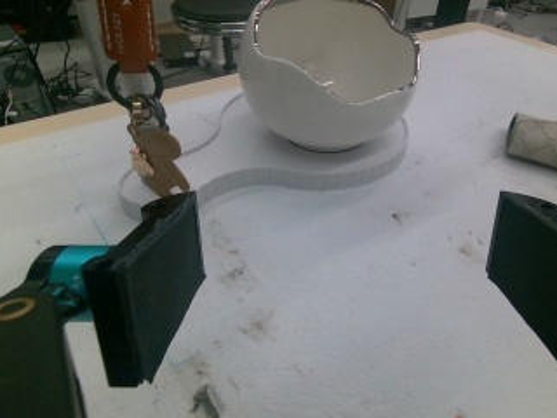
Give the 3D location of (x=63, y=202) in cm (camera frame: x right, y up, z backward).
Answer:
(-14.8, 0.4, -27.4)

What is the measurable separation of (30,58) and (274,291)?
152.8cm

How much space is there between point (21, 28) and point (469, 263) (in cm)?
266.6

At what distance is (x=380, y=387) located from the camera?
0.175 metres

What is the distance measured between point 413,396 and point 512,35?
68.0cm

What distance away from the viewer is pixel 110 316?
71mm

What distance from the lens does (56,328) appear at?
0.061 m

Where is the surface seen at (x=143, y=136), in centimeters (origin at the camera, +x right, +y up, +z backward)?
(-7.7, 4.1, -22.3)

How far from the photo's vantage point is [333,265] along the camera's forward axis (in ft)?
0.759

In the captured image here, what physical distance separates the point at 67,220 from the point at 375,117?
21.8 cm

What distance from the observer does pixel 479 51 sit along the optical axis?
21.22 inches

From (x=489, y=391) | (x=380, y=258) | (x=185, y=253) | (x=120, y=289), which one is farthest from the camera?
(x=380, y=258)

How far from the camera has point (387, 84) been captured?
0.983 feet

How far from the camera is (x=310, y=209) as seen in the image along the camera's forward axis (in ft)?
0.885

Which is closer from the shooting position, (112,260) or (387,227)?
(112,260)

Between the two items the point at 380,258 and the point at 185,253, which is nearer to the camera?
the point at 185,253

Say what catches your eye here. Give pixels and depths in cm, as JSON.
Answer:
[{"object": "white egg-shaped bowl", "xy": [331, 74], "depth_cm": 33.4}, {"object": "brown key charm", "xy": [157, 161], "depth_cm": 23.2}]

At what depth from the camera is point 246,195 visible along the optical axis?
28.0cm
